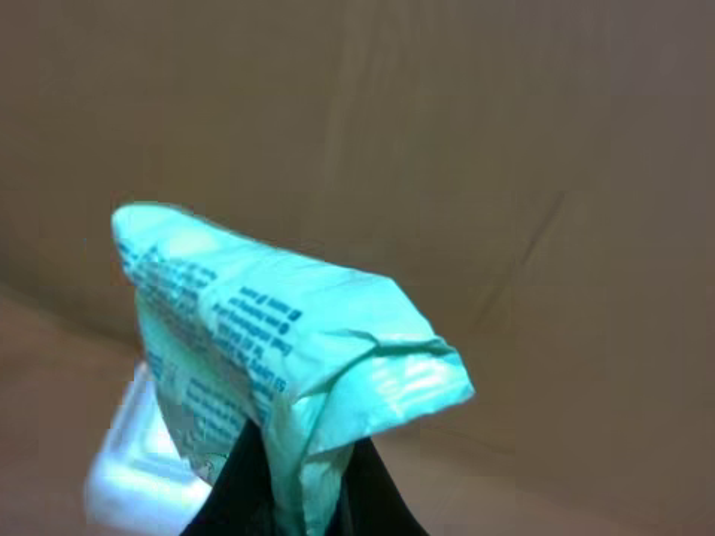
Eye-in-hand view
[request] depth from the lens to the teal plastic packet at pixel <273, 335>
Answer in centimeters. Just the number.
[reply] 7.8
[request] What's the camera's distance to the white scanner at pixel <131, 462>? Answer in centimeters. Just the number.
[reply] 34.8
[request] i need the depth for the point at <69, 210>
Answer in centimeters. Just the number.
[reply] 38.7
